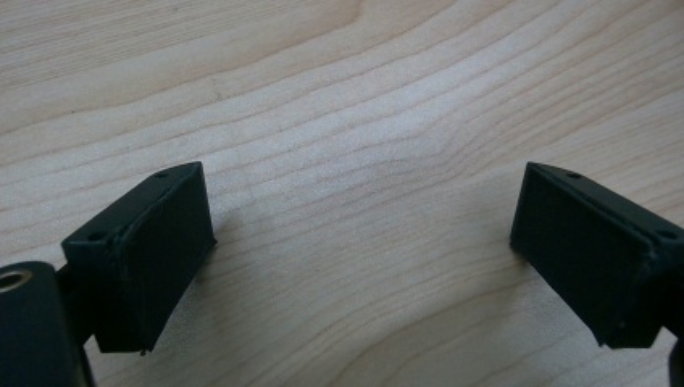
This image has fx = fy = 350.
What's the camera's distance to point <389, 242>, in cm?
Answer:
Approx. 10.2 centimeters.
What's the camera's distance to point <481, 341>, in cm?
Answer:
Approx. 9.3 centimeters.
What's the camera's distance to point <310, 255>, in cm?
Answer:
Approx. 10.0 centimeters.
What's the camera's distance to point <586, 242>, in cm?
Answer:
Approx. 7.1 centimeters.
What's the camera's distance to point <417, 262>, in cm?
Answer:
Approx. 10.0 centimeters.
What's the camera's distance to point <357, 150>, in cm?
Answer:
Approx. 11.4 centimeters.
